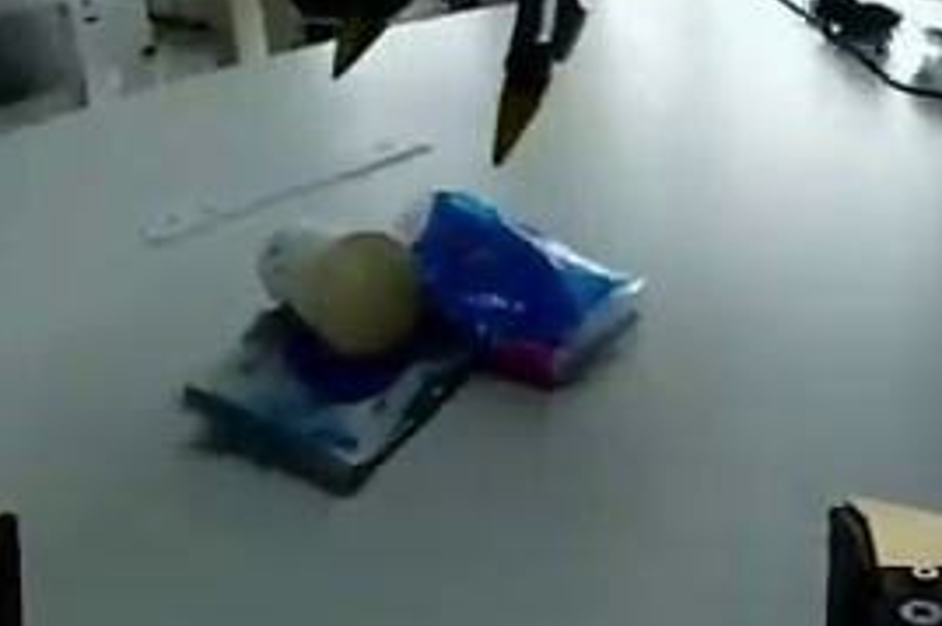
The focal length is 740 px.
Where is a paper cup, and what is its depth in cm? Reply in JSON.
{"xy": [348, 281], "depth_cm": 38.8}
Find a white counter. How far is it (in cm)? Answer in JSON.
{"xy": [751, 396], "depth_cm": 34.9}
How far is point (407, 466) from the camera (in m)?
0.338
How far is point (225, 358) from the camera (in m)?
0.431
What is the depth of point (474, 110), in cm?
85.1
